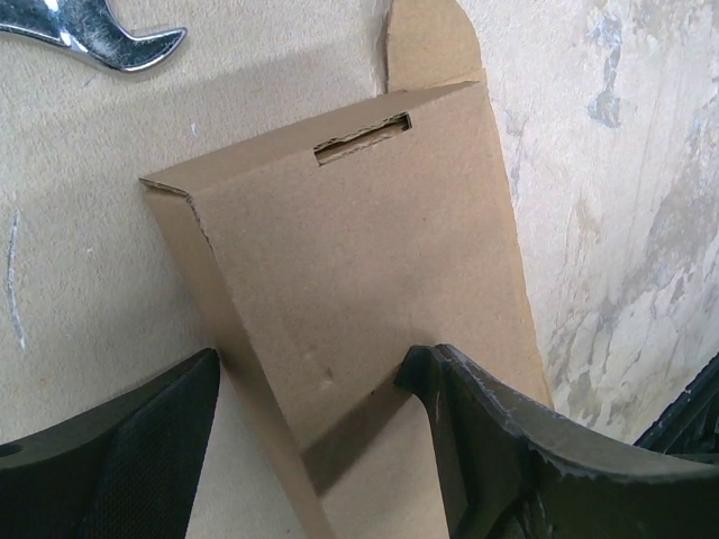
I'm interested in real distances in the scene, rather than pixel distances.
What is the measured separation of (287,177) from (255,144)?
3.6 cm

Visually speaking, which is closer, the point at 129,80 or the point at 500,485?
the point at 500,485

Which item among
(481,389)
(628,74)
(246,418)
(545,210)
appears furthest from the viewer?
(628,74)

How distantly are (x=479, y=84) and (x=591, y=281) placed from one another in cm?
18.8

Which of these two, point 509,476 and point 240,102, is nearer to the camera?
point 509,476

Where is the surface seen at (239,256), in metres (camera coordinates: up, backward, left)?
(0.003, -0.108, 0.027)

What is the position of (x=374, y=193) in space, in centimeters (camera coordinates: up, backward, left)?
(1.9, -12.5, -0.4)

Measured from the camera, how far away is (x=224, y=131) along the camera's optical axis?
15.1cm

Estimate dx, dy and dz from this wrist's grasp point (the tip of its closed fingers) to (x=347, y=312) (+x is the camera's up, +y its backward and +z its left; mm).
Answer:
(14, 21, -7)

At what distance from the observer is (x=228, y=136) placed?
0.15 m

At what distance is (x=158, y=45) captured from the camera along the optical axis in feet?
0.43

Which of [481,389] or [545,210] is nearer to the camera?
[481,389]

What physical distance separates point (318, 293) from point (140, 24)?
9.0 centimetres

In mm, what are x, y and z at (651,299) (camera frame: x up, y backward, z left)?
(-21, -332, -201)

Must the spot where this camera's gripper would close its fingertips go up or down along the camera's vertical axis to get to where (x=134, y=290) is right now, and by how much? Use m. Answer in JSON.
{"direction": "up", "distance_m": 0.019}

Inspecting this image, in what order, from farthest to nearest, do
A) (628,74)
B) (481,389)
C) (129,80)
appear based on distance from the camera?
(628,74) → (129,80) → (481,389)

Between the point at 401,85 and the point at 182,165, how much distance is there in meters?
0.09

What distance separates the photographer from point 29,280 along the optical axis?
0.419ft

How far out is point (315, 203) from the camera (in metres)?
0.12

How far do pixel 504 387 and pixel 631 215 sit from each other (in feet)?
0.79

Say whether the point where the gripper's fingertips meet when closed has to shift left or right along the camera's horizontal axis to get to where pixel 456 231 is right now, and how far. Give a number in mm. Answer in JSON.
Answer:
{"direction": "right", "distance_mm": 39}

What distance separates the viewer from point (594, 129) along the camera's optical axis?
26.2 centimetres

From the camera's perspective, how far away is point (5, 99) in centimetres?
11.9

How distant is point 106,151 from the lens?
0.437 ft

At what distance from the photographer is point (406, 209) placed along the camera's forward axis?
13.1cm

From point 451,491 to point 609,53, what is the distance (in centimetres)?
24.4

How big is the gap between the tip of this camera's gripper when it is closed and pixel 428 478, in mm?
55
